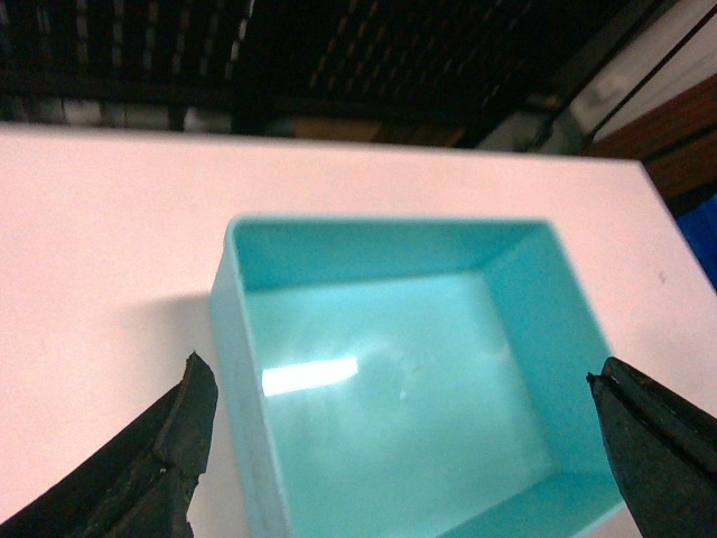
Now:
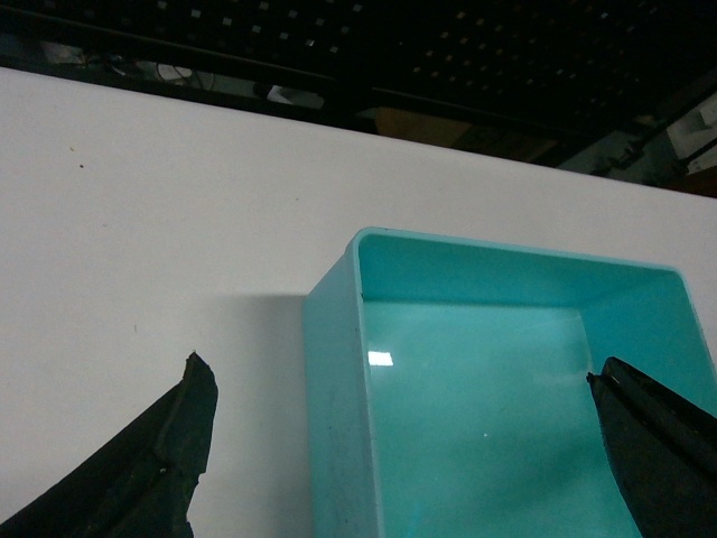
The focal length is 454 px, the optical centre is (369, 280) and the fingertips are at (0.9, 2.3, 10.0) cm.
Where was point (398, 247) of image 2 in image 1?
[277, 232]
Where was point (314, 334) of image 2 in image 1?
[218, 327]
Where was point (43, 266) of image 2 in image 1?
out of view
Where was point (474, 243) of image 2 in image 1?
[352, 221]
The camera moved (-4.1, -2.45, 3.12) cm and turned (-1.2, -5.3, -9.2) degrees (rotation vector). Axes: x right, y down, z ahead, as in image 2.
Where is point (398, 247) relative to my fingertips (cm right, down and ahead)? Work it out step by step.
Match in image 1: (277, 232)
Lens distortion: small
With the camera's turn undone = (277, 232) rotated by (1.2, 5.3, 9.2) degrees = (329, 212)
Shift in x = 329 - 398 = -69 px
Pixels from centre = 329 - 369 = -40 px
Depth = (focal length * move right - pixels from centre * move ahead) / shift = (454 * (-4.1) - (-40) * 3.12) / (-69) = (-1861.4 - (-124.8)) / (-69) = -1736.6 / (-69) = 25.2 cm
Right of the camera = (x - centre x) * depth / focal length = (398 - 369) * 25.2 / 454 = 1.6 cm
Down from the camera = (y - centre y) * depth / focal length = (247 - 280) * 25.2 / 454 = -1.8 cm
From the fingertips = (right, down, depth) - fingertips = (1.6, -1.8, 25.2) - (0.9, 2.3, 10.0) = (0.7, -4.1, 15.2) cm
Is that point where the fingertips would close? no
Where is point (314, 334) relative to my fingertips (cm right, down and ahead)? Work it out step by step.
Match in image 1: (218, 327)
Lens distortion: small
With the camera's turn undone = (218, 327) rotated by (1.2, 5.3, 9.2) degrees = (259, 296)
Shift in x = 259 - 314 = -55 px
Pixels from centre = 259 - 369 = -110 px
Depth = (focal length * move right - pixels from centre * move ahead) / shift = (454 * (-4.1) - (-110) * 3.12) / (-55) = (-1861.4 - (-343.2)) / (-55) = -1518.2 / (-55) = 27.6 cm
Right of the camera = (x - centre x) * depth / focal length = (314 - 369) * 27.6 / 454 = -3.3 cm
Down from the camera = (y - centre y) * depth / focal length = (334 - 280) * 27.6 / 454 = 3.3 cm
From the fingertips = (right, down, depth) - fingertips = (-3.3, 3.3, 27.6) - (0.9, 2.3, 10.0) = (-4.2, 1.0, 17.6) cm
Is that point where the fingertips would close? no
